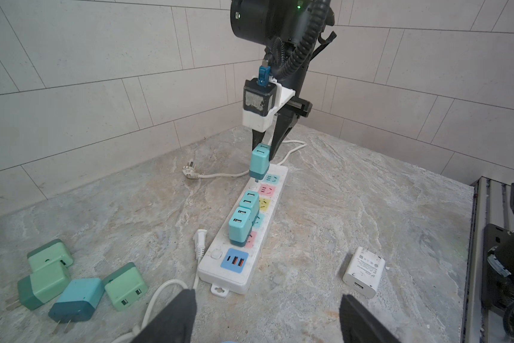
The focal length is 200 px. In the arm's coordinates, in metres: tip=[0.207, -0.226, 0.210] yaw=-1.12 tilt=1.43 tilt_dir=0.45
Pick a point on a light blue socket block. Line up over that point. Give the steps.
Light blue socket block: pixel (260, 154)
Going straight down, the gripper lands: below the image
Error right in the image ≈ -0.014 m
Error up in the image ≈ 0.228 m
Image right, in the arm's axes = (cos(yaw), sin(yaw)) = (cos(-1.12), sin(-1.12)) = (0.436, -0.900)
Image up, in the arm's axes = (-sin(yaw), cos(yaw)) = (0.900, 0.436)
Move = error right · image right + error up · image up = -0.014 · (0.436, -0.900) + 0.228 · (0.900, 0.436) = (0.199, 0.112) m
Goal = tip + move = (0.207, -0.226) + (0.199, 0.112) = (0.406, -0.114) m
Distance to move = √(0.199² + 0.112²) = 0.228 m
Already lined up (within 0.02 m)? 0.228 ≥ 0.02, so no
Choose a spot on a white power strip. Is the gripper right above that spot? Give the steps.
White power strip: pixel (230, 277)
Going straight down, the gripper lands: below the image
Error right in the image ≈ -0.052 m
Error up in the image ≈ 0.110 m
Image right, in the arm's axes = (cos(yaw), sin(yaw)) = (cos(-1.12), sin(-1.12)) = (0.436, -0.900)
Image up, in the arm's axes = (-sin(yaw), cos(yaw)) = (0.900, 0.436)
Move = error right · image right + error up · image up = -0.052 · (0.436, -0.900) + 0.110 · (0.900, 0.436) = (0.076, 0.095) m
Goal = tip + move = (0.207, -0.226) + (0.076, 0.095) = (0.283, -0.131) m
Distance to move = √(0.076² + 0.095²) = 0.122 m
Lined up (within 0.02 m)? 0.122 ≥ 0.02, so no
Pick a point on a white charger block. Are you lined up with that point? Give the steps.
White charger block: pixel (363, 273)
Going straight down, the gripper lands: below the image
Error right in the image ≈ 0.145 m
Error up in the image ≈ 0.123 m
Image right, in the arm's axes = (cos(yaw), sin(yaw)) = (cos(-1.12), sin(-1.12)) = (0.436, -0.900)
Image up, in the arm's axes = (-sin(yaw), cos(yaw)) = (0.900, 0.436)
Move = error right · image right + error up · image up = 0.145 · (0.436, -0.900) + 0.123 · (0.900, 0.436) = (0.174, -0.077) m
Goal = tip + move = (0.207, -0.226) + (0.174, -0.077) = (0.381, -0.303) m
Distance to move = √(0.174² + (-0.077)²) = 0.190 m
Lined up (within 0.02 m)? 0.190 ≥ 0.02, so no
